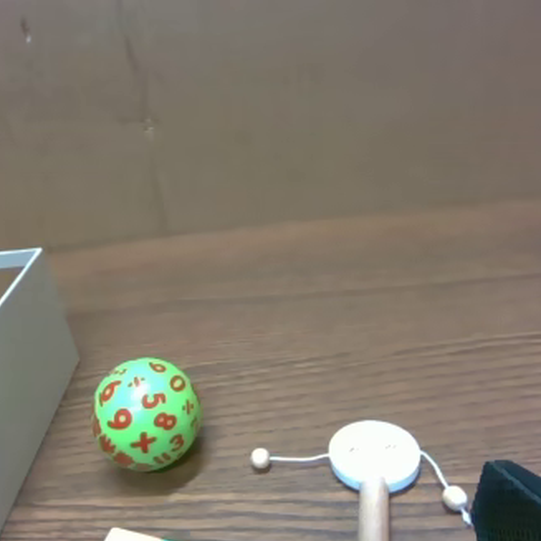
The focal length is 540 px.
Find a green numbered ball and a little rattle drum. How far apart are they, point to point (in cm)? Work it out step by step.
Green numbered ball: pixel (144, 407), depth ≈ 29.6 cm
Little rattle drum: pixel (376, 455), depth ≈ 30.3 cm
Gap in the image plane ≈ 13.3 cm
Depth gap = 30.3 - 29.6 = 0.7 cm
Distance = sqrt(gap in the image plane^2 + depth gap^2) = sqrt(13.3^2 + 0.7^2) = 13.3 cm
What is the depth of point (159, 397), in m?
0.300
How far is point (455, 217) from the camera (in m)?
0.570
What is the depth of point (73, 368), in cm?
42.8
